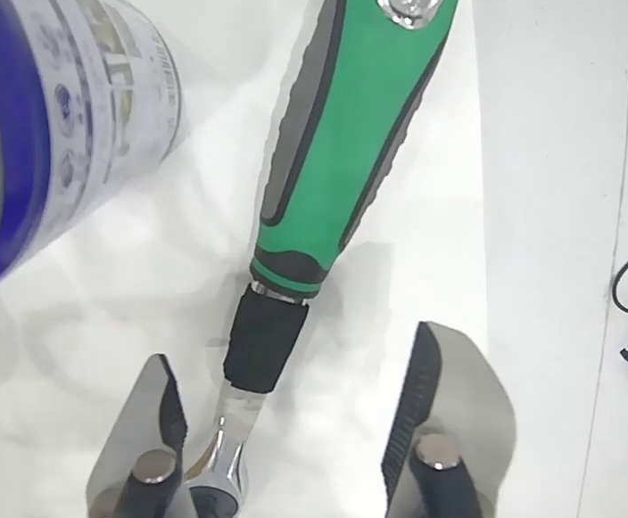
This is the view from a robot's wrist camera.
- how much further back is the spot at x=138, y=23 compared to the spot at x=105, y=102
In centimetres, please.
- Roughly 3.2 centimetres.
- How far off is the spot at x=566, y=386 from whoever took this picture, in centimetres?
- Roughly 91.6 centimetres.
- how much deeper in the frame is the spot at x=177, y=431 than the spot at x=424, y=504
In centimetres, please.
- Roughly 2.4 centimetres.
